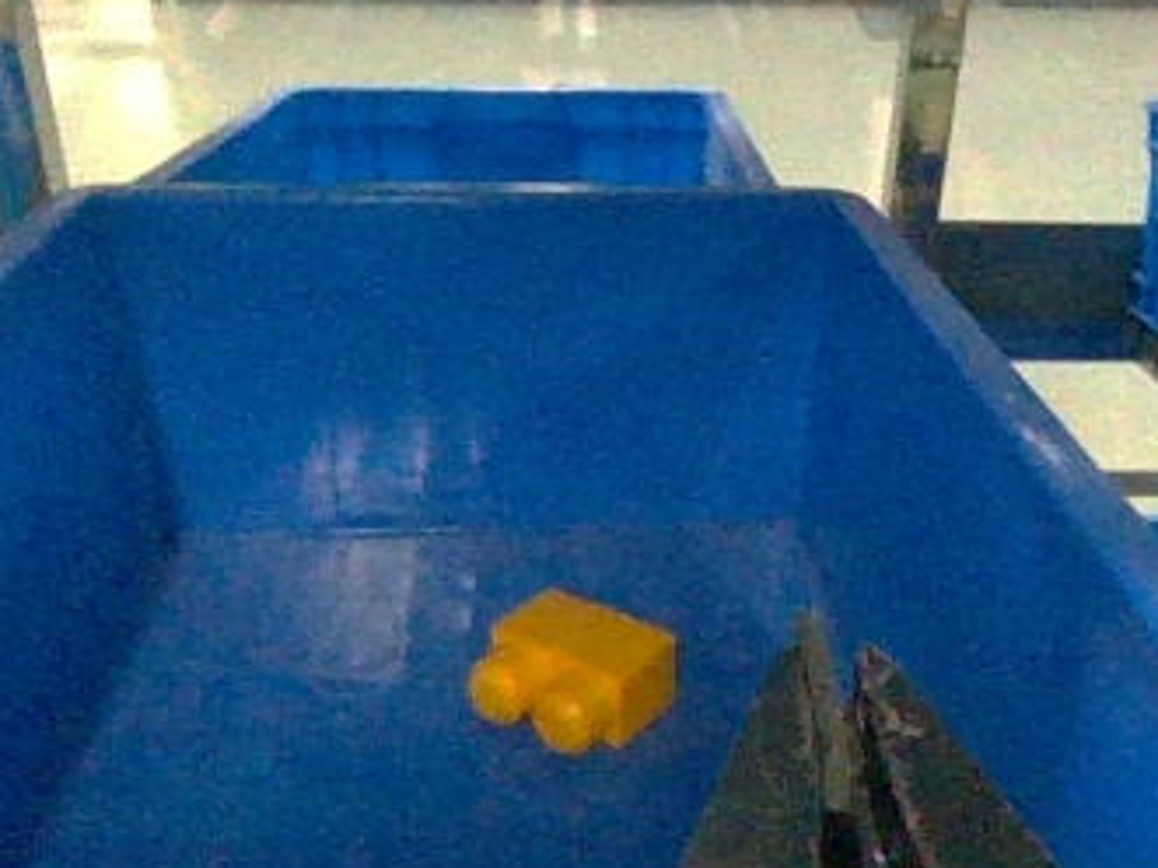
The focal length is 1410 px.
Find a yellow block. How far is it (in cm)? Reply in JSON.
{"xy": [575, 663], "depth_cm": 52.8}
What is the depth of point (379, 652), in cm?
58.3
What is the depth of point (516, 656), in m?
0.53
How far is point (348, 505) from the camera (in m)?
0.67
